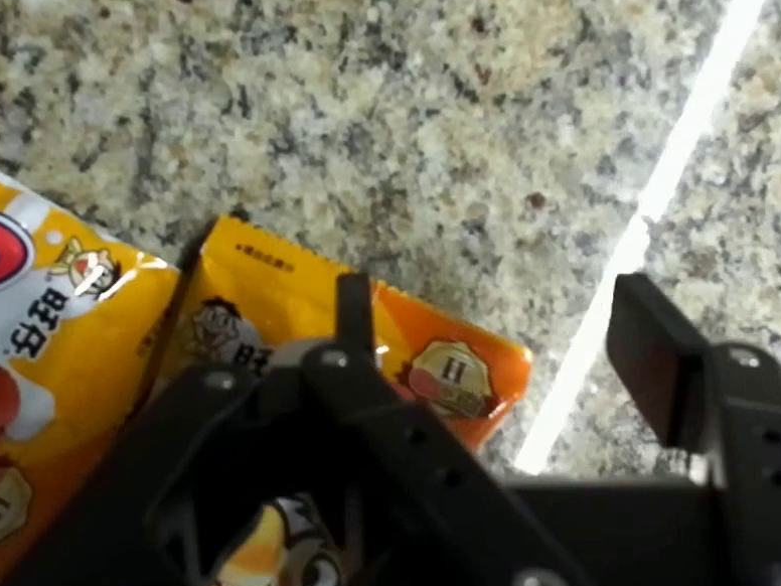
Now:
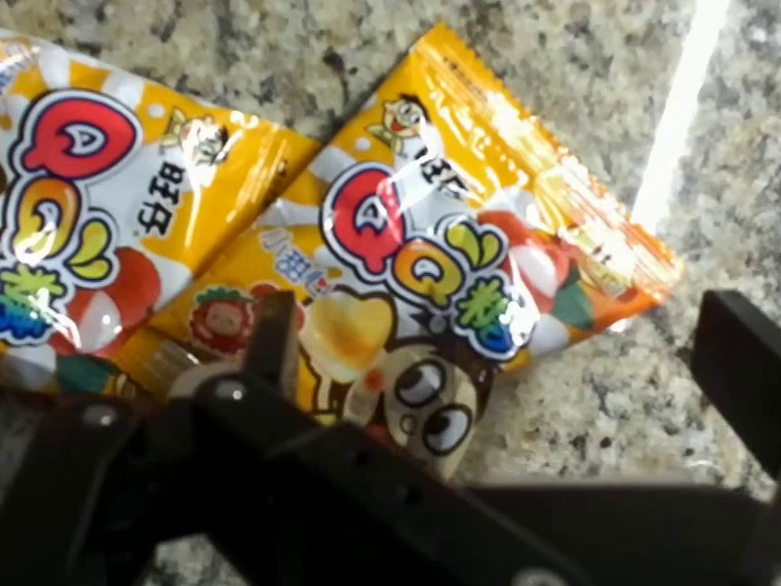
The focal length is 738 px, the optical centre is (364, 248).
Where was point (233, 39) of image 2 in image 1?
[149, 180]
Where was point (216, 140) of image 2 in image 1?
[108, 274]
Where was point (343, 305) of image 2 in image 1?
hidden
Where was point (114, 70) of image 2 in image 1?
[24, 191]
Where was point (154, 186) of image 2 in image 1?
[34, 309]
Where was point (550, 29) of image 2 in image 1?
[447, 222]
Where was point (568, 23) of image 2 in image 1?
[465, 220]
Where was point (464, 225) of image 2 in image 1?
hidden
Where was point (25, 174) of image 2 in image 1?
out of view
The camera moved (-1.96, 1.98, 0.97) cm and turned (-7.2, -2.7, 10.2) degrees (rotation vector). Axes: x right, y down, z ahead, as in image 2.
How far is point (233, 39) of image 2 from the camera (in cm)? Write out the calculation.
Same point in image 1: (149, 180)
Lens distortion: small
Without the rotation = (149, 180) rotated by (7.2, 2.7, -10.2) degrees = (166, 123)
Shift in y = 123 − 39 = 84 px
Pixels from centre = 123 − 248 = -125 px
Depth = (focal length × move down − pixels from centre × move ahead) ÷ shift = (738 × 1.98 − (-125) × 0.97) ÷ 84 = (1461.24 − (-121.25)) ÷ 84 = 1582.49 ÷ 84 = 18.8 cm
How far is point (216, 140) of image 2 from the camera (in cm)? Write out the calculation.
Same point in image 1: (108, 274)
Lens distortion: small
Without the rotation = (108, 274) rotated by (7.2, 2.7, -10.2) degrees = (147, 223)
Shift in y = 223 − 140 = 83 px
Pixels from centre = 223 − 248 = -25 px
Depth = (focal length × move down − pixels from centre × move ahead) ÷ shift = (738 × 1.98 − (-25) × 0.97) ÷ 83 = (1461.24 − (-24.25)) ÷ 83 = 1485.49 ÷ 83 = 17.9 cm
